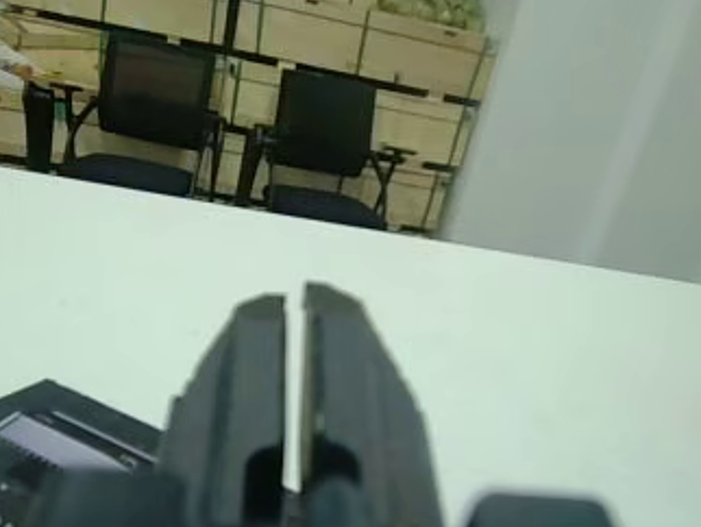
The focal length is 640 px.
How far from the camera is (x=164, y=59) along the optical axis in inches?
97.19

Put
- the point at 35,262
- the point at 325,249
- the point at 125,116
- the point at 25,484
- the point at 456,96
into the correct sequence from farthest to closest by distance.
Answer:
the point at 456,96
the point at 125,116
the point at 325,249
the point at 35,262
the point at 25,484

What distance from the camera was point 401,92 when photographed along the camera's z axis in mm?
2882

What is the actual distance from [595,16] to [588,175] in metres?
0.601

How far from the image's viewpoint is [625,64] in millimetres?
2792

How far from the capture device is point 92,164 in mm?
2283

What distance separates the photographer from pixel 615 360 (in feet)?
1.505

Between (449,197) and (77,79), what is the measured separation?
163.0 cm

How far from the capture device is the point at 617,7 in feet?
8.977

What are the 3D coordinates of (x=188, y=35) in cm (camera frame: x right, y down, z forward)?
(-66.4, -91.6, 273.2)

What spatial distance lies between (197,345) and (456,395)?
0.143 m

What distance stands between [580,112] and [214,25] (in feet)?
5.008

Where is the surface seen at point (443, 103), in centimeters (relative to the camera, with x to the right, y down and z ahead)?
(38.5, -66.7, 291.5)

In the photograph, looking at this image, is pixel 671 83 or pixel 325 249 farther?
pixel 671 83

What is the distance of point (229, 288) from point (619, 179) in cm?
278.7

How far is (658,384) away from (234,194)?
7.977 ft

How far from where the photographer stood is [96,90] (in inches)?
98.15

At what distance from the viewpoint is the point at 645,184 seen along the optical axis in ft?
9.593

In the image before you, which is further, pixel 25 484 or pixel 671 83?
pixel 671 83

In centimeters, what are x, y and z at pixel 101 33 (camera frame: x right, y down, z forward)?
(-97.7, -89.1, 259.5)

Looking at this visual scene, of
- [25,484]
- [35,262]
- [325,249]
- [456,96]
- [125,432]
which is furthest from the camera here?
[456,96]

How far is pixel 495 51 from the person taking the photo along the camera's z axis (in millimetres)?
2813
